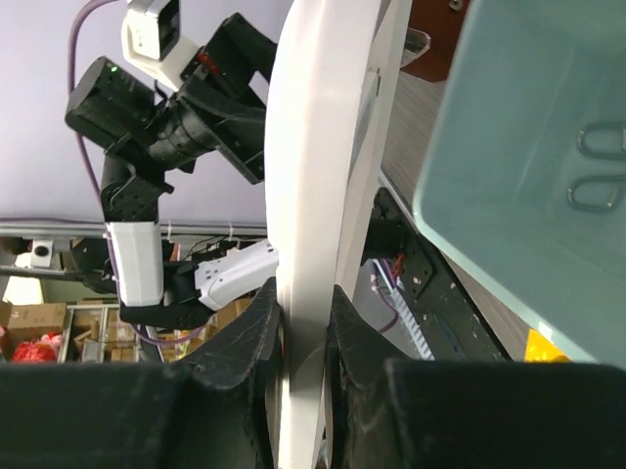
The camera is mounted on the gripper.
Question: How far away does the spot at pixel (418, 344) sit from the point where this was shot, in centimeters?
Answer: 61.6 cm.

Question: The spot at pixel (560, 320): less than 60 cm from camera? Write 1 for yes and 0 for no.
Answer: 1

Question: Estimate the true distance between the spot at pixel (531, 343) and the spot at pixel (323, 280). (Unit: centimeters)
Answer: roughly 29.5 cm

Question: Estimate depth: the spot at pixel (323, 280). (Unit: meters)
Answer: 0.104 m from the camera.

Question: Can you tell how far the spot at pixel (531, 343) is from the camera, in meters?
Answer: About 0.333 m.

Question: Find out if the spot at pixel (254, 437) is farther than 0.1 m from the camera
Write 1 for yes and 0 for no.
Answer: 0

